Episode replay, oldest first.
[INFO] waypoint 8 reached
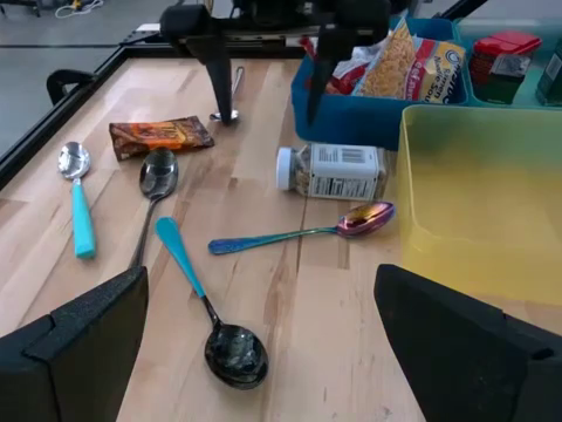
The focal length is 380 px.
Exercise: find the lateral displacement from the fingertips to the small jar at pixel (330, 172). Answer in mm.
88 mm to the right
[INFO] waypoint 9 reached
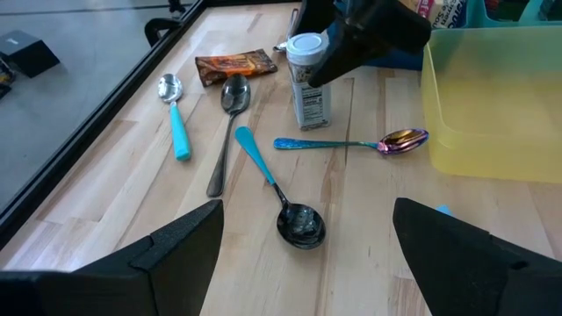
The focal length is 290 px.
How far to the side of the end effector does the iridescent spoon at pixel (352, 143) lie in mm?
71 mm to the right
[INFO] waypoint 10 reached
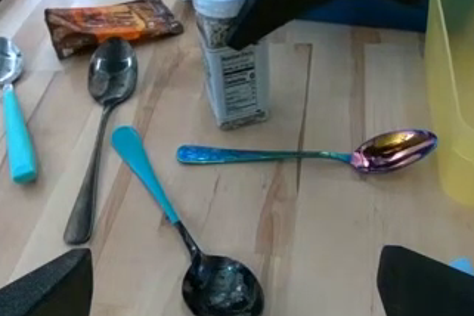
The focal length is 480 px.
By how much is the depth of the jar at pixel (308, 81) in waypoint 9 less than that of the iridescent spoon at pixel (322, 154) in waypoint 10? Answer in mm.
47 mm
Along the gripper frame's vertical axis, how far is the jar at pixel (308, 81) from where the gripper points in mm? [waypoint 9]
33 mm up
